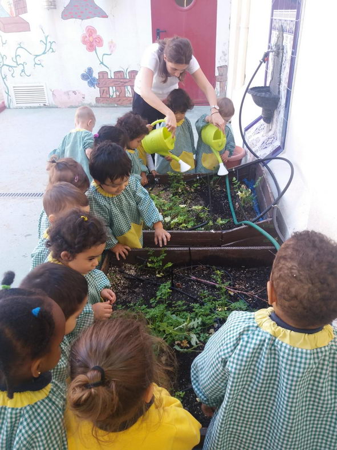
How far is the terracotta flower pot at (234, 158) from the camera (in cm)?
352.9
